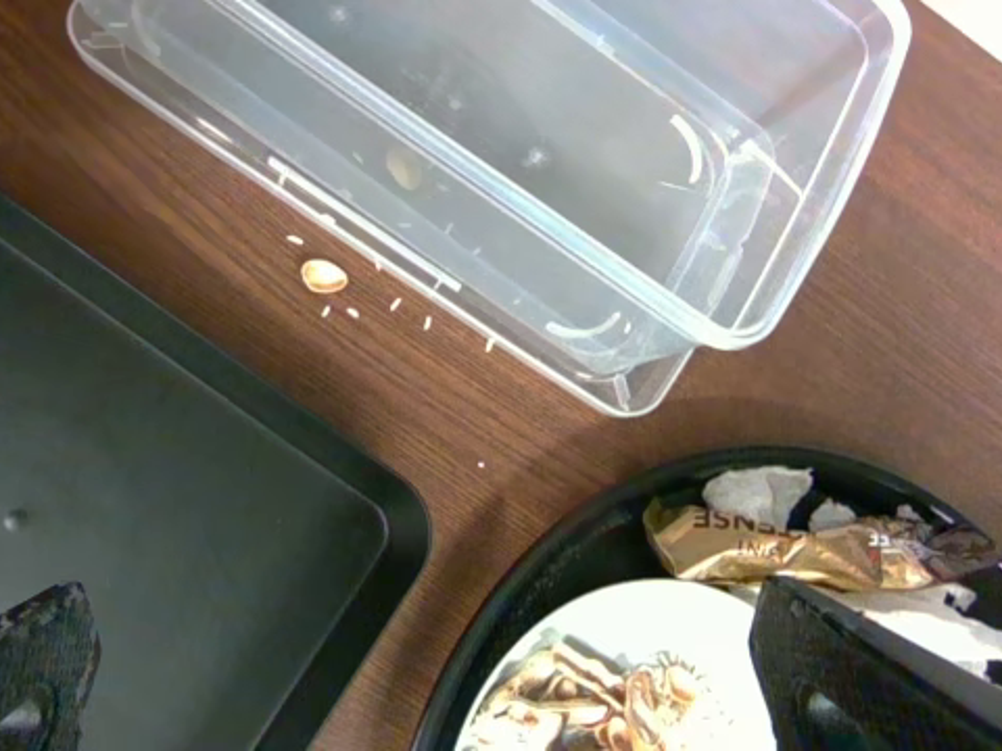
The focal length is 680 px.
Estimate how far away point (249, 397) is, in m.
0.28
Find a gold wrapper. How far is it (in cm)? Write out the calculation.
Pixel: (712, 545)
Edge pixels: (650, 540), (923, 558)
Apparent size = √((923 − 650)² + (558 − 540)²) = 274 px
Real size ≈ 11.9 cm
Depth = focal length × real size / apparent size = 680 × 11.9 / 274 = 29.5 cm
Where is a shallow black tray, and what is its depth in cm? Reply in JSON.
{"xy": [591, 553], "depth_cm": 30.2}
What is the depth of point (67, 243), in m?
0.26
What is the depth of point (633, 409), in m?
0.32
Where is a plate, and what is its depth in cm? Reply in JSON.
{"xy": [643, 622], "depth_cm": 28.1}
